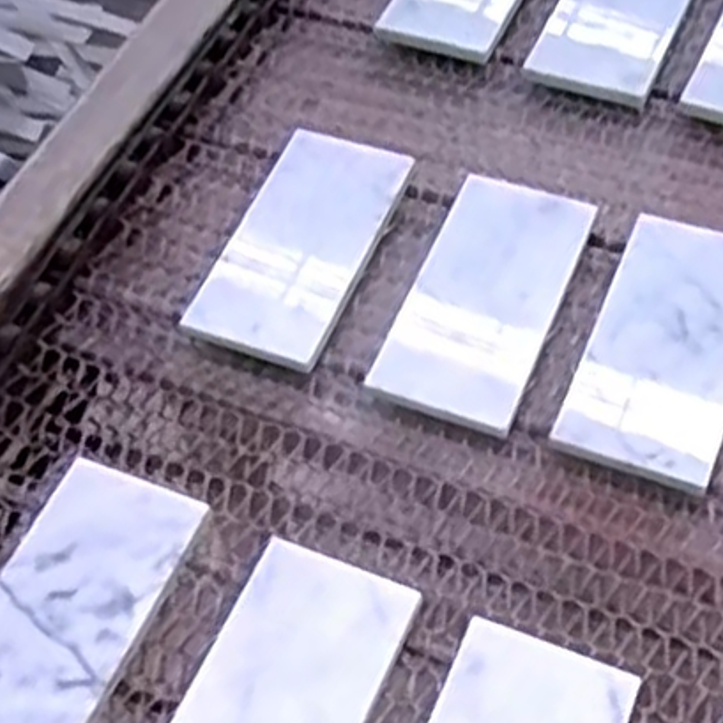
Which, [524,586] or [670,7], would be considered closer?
[524,586]

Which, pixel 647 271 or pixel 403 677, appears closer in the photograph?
pixel 403 677

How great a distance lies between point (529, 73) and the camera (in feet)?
2.47

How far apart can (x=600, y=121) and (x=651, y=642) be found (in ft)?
1.12

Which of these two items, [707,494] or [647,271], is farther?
[647,271]

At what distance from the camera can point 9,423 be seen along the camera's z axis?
62.2 cm

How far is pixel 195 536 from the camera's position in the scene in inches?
22.01

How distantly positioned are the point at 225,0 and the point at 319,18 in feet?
0.23

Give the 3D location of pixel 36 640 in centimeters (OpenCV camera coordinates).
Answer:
(-14.8, 12.7, 53.2)

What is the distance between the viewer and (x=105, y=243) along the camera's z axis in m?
0.69

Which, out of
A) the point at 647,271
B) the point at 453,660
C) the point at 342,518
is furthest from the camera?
the point at 647,271

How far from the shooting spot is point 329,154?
0.71 meters

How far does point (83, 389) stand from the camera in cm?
63.4

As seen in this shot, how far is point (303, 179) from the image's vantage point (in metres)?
0.70

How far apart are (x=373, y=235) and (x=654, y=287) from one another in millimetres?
160

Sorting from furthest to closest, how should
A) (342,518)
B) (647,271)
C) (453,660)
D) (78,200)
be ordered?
(78,200) > (647,271) > (342,518) > (453,660)

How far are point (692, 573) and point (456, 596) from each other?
11.1cm

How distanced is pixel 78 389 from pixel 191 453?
0.08 meters

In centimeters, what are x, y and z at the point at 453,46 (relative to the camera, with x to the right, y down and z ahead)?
(6.1, -20.9, 77.5)

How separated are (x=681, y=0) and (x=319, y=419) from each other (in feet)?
1.29

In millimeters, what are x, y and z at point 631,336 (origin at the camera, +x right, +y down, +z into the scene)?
(141, -13, 611)

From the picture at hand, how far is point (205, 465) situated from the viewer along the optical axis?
0.60m

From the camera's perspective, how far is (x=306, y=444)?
1.968 ft
